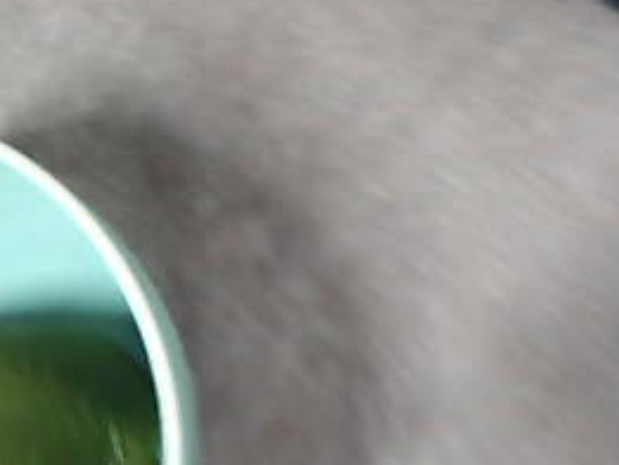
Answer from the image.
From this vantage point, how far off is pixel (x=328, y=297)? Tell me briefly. The depth is 22.4 cm.
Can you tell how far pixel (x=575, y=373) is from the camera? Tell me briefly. It's roughly 21.3 cm from the lens.
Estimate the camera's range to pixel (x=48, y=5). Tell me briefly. Maybe 24.3 cm.
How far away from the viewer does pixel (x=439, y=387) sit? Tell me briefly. Somewhere near 21.8 cm.
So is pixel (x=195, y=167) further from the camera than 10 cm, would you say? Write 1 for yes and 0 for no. 1
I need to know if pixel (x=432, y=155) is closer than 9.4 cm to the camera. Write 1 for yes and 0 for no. 0
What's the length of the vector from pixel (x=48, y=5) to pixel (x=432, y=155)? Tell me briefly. ~9.4 cm
